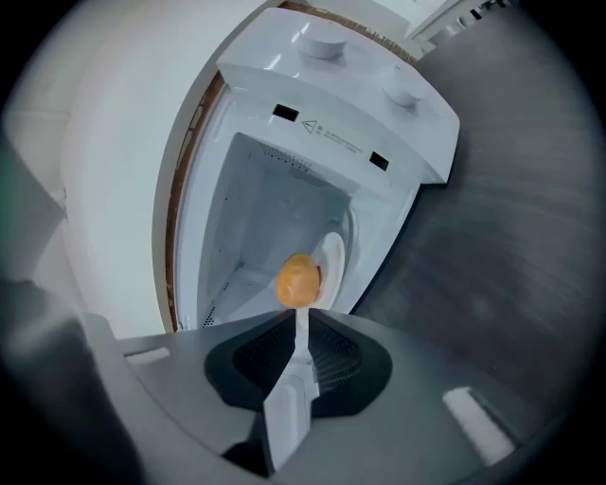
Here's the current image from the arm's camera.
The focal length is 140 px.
**Question:** The point at 256,254 or the point at 209,155: which one is nearer the camera?
**Answer:** point at 209,155

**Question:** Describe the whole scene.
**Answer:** A gripper is reaching toward a white microwave with two knobs, and a round orange-brown item and a white plate are at its opening. A pale surface is on the left and a dark grey surface is on the right. The view is through a round, wide-angle lens with dark corners.

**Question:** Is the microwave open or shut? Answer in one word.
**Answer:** Open

**Question:** how far is the point at 209,155 from the food near 297,280 in real life
In cm, please. Number only.
**Answer:** 17.7

**Question:** Depth to the food near 297,280, please. In cm, please. Number only.
**Answer:** 19.1

**Question:** What's the z-distance of the point at 198,147 from the camera? In cm, please. Number only.
**Answer:** 10.2

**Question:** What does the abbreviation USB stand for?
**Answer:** Universal Serial Bus

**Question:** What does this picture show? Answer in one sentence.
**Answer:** A gripper's view of a round, bread-like item and a white plate at the opening of a white microwave.

